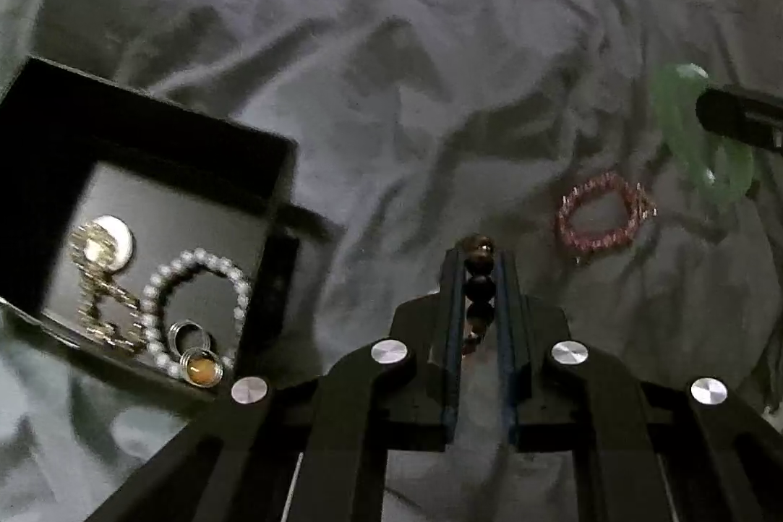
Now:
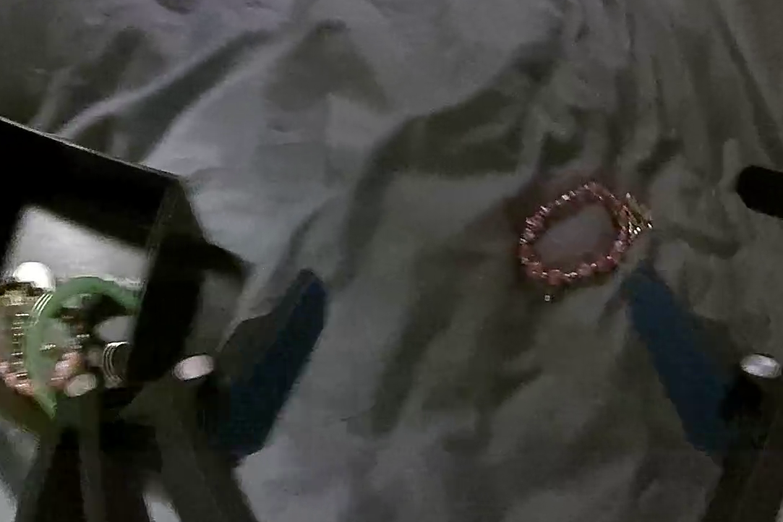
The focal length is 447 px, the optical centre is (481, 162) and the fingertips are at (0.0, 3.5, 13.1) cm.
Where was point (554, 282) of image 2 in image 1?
[584, 249]
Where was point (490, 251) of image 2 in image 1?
[537, 222]
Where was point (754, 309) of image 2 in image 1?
[736, 282]
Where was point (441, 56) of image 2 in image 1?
[491, 58]
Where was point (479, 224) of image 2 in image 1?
[529, 201]
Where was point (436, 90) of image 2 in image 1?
[489, 88]
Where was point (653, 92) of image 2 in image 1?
[660, 100]
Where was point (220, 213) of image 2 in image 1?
[305, 180]
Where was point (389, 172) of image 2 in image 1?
[458, 155]
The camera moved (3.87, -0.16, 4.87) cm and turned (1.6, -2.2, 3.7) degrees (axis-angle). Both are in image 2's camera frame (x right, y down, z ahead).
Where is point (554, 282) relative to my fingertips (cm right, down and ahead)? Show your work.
In image 1: (584, 249)
Lens distortion: small
Without the rotation = (584, 249) rotated by (-1.6, 2.2, -3.7) degrees = (609, 255)
Parallax in x = 609 - 554 = 55 px
Pixels from centre = 609 - 481 = 128 px
Depth = (focal length * move right - pixels from centre * move ahead) / parallax = (447 * 3.87 - 128 * 4.87) / 55 = (1729.89 - 623.36) / 55 = 1106.53 / 55 = 20.1 cm
Right of the camera ~ 3.4 cm
Down from the camera ~ 5.6 cm
From the fingertips = (right, down, depth) - fingertips = (3.4, 5.6, 20.1) - (0.0, 3.5, 13.1) = (3.4, 2.1, 7.0) cm
Between the fingers? no
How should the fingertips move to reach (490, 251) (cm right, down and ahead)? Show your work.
In image 1: (537, 222)
Lens distortion: small
Without the rotation = (537, 222) rotated by (-1.6, 2.2, -3.7) degrees = (559, 231)
Parallax in x = 559 - 490 = 69 px
Pixels from centre = 559 - 481 = 78 px
Depth = (focal length * move right - pixels from centre * move ahead) / parallax = (447 * 3.87 - 78 * 4.87) / 69 = (1729.89 - 379.86) / 69 = 1350.03 / 69 = 19.6 cm
Right of the camera = (x - centre x) * depth / focal length = (490 - 481) * 19.6 / 447 = 0.4 cm
Down from the camera = (y - centre y) * depth / focal length = (251 - 162) * 19.6 / 447 = 3.9 cm
From the fingertips = (right, down, depth) - fingertips = (0.4, 3.9, 19.6) - (0.0, 3.5, 13.1) = (0.4, 0.4, 6.5) cm
Between the fingers? no
